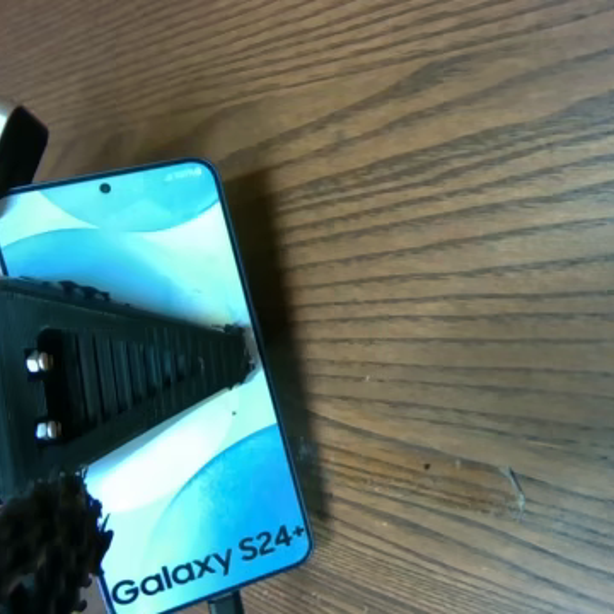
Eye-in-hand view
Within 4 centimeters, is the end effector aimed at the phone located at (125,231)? no
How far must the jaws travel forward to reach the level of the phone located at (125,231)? 114 millimeters
